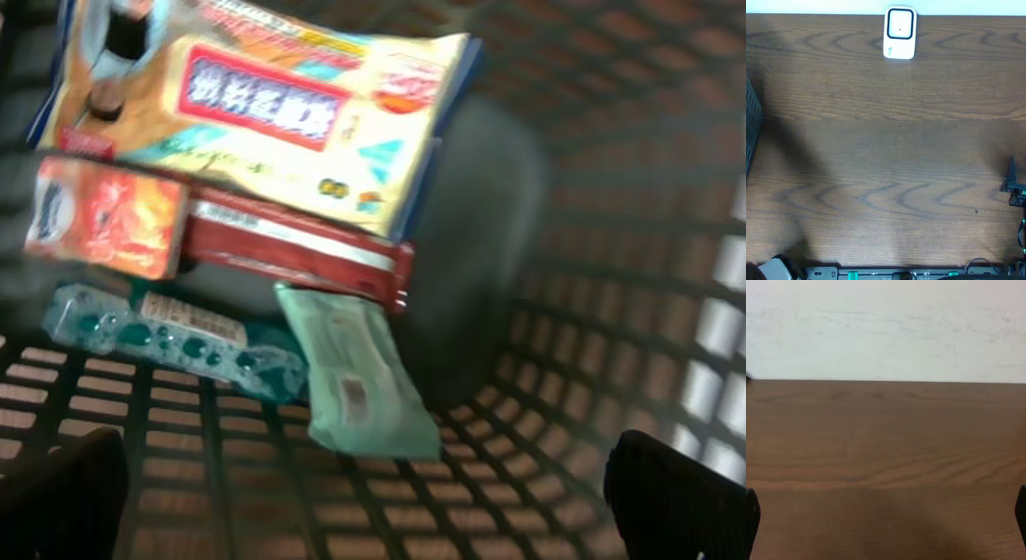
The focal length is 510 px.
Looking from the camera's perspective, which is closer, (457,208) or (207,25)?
(207,25)

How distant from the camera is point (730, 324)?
271mm

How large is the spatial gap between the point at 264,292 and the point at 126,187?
105mm

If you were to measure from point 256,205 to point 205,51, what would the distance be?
92mm

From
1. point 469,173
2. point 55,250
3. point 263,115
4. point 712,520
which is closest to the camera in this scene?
point 712,520

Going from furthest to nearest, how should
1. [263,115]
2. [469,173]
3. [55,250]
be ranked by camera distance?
1. [469,173]
2. [263,115]
3. [55,250]

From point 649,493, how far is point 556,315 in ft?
0.99

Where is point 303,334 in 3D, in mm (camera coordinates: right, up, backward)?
(-43, -33, -312)

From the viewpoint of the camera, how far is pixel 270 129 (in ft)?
1.02

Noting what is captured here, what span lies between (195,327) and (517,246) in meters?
0.25

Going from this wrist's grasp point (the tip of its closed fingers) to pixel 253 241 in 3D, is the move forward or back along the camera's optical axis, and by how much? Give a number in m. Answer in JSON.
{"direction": "forward", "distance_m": 0.226}

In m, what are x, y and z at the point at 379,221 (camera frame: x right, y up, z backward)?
(0.004, 0.039, -0.341)

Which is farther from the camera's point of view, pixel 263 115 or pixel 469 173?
pixel 469 173

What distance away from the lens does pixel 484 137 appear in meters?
0.36

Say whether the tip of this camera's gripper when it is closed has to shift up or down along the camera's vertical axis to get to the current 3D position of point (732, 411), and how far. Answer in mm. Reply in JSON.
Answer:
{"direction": "down", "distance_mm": 34}

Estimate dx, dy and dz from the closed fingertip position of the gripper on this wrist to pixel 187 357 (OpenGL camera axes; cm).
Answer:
(-10.2, -0.9, -18.6)

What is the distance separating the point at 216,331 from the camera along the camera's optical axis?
29.0cm

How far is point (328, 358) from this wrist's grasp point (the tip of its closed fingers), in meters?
0.21

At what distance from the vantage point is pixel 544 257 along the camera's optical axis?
0.39m

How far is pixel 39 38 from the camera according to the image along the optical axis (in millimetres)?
268

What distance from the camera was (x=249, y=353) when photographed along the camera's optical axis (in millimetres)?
293

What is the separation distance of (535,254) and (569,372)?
0.10m

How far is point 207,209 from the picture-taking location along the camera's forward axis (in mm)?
307

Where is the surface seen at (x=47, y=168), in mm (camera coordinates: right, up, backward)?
(-178, 61, -270)

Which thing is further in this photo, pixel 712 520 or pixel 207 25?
pixel 207 25

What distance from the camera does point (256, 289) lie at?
0.33 m
